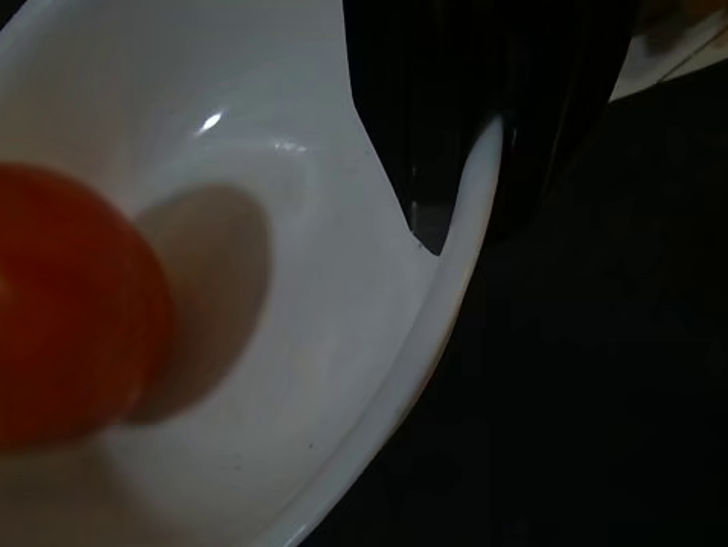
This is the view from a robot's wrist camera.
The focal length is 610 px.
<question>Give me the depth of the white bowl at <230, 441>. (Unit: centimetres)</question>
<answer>13.0</answer>
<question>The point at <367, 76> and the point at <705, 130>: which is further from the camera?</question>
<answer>point at <705, 130></answer>
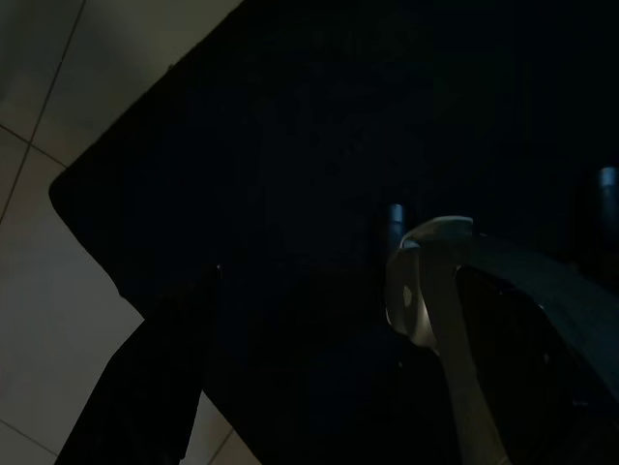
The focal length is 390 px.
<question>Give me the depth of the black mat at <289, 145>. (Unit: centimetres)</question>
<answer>63.2</answer>
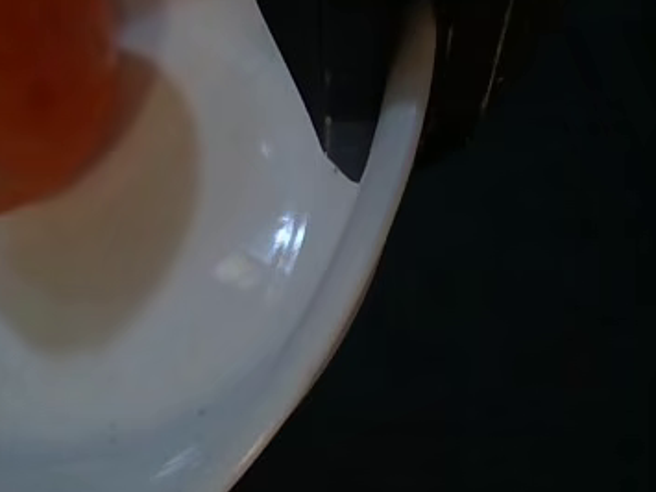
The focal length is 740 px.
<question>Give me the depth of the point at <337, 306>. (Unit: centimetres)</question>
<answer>7.8</answer>
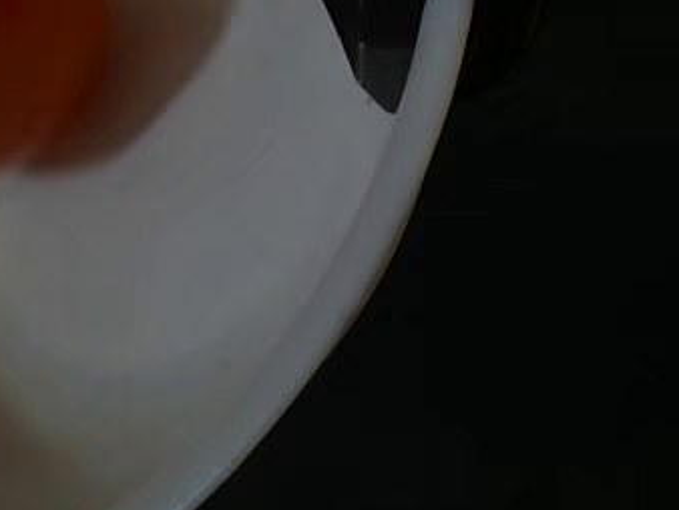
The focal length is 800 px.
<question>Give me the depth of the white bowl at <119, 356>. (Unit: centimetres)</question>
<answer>13.2</answer>
